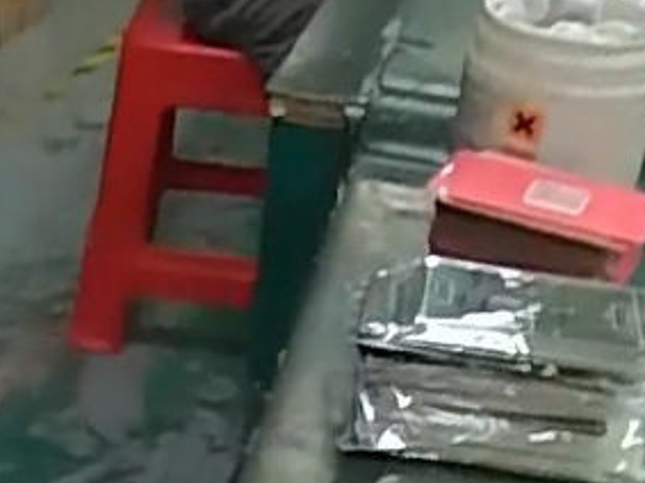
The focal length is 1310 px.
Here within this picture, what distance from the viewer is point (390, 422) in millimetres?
470

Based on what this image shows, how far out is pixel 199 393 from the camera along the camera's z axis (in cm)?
182.2

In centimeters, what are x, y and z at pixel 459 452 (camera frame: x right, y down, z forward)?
(5.0, 7.7, 47.4)

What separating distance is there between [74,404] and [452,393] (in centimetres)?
143.1

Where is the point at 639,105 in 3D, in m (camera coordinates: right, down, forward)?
(0.152, -0.065, 0.646)

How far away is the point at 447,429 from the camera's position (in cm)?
47.3

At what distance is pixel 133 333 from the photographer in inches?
78.37

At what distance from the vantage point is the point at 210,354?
189.2cm

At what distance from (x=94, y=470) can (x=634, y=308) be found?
1.292 metres

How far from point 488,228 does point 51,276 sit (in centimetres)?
161.8

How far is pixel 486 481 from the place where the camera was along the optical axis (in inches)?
18.73

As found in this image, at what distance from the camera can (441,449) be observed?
0.474 metres

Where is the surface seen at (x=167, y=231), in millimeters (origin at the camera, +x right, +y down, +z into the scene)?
(-278, -18, 2338)

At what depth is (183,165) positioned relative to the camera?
7.534ft

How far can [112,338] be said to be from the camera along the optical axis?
1988 millimetres

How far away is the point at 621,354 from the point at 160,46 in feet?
4.779

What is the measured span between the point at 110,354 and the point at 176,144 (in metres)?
0.423
